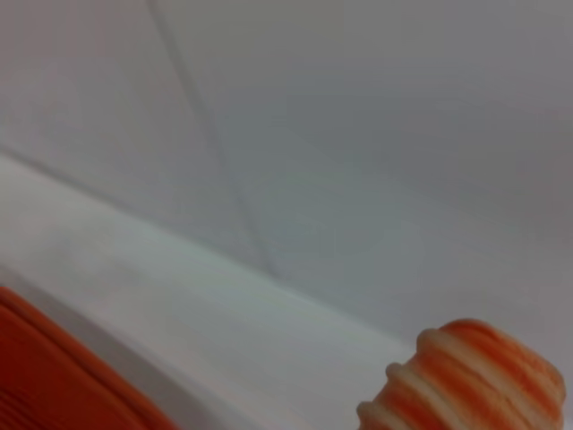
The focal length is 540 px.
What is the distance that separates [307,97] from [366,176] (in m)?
0.06

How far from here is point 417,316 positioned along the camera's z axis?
0.40m

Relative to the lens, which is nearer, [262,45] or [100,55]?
[262,45]

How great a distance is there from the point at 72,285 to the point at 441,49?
44.6cm

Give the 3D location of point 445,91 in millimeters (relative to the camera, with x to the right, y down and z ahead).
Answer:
(74, -60, 264)

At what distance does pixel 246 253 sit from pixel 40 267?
25.4 cm

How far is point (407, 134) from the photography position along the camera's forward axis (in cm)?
29.6

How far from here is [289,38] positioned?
30.6cm

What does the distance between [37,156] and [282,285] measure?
46.8 centimetres

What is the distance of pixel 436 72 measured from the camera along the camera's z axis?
10.24 inches

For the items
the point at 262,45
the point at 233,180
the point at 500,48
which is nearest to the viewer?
the point at 500,48

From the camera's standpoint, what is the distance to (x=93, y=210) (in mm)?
653

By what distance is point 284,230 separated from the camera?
43.8 cm

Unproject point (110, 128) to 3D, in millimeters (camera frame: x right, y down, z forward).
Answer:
(-181, -87, 543)

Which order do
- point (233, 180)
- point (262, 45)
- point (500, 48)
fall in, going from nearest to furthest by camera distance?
point (500, 48)
point (262, 45)
point (233, 180)

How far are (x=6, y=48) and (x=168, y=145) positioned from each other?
0.835 feet

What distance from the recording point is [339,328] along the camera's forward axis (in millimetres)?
420

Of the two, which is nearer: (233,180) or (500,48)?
(500,48)

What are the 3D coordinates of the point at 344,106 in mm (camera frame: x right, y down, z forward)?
(30, -63, 312)

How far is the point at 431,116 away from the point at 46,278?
1.527 feet

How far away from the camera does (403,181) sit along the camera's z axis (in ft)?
1.05

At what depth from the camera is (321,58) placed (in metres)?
0.30
